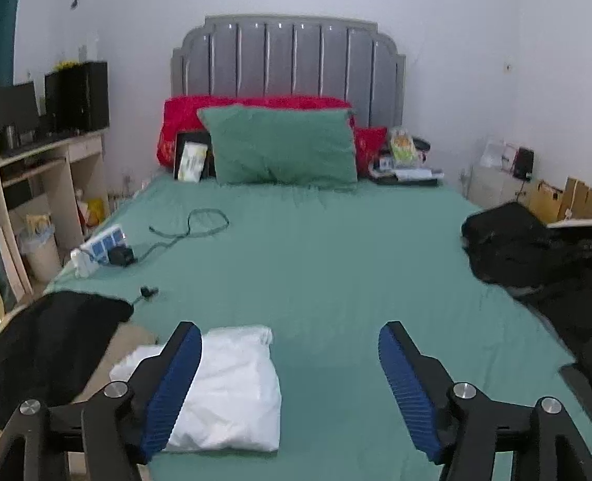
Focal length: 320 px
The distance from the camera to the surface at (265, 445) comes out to 329 millimetres.
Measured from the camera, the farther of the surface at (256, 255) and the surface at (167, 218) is the surface at (167, 218).
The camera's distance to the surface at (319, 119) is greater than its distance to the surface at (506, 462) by 984 millimetres.
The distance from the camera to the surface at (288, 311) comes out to 614 millimetres.
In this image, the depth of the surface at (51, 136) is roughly 1307 millimetres.
